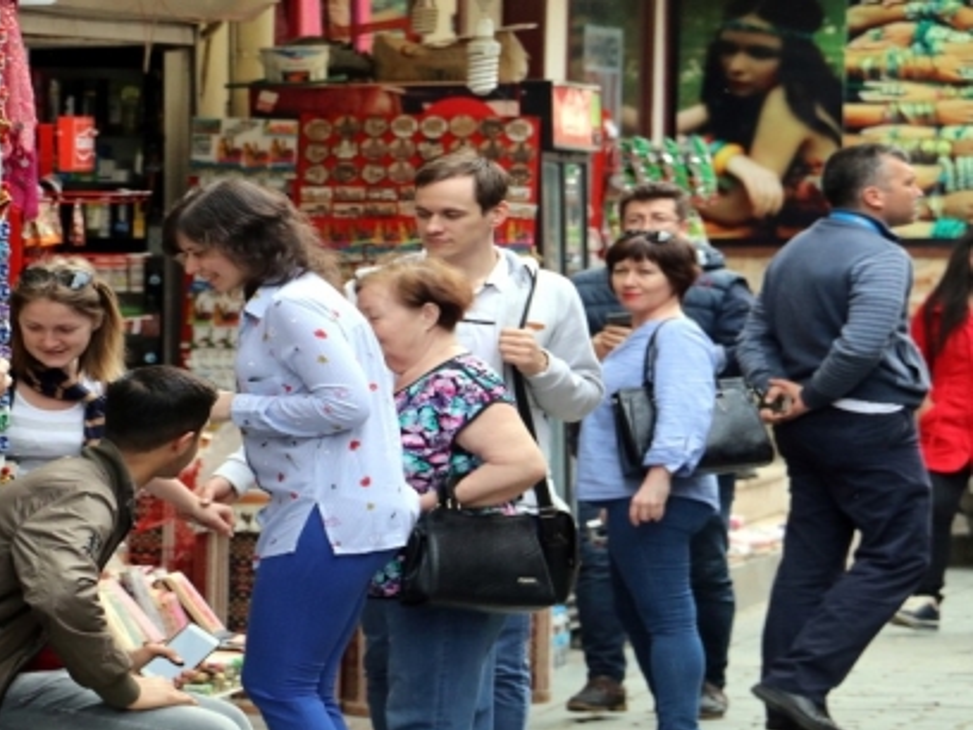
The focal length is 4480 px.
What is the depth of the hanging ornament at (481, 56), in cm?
1770.4
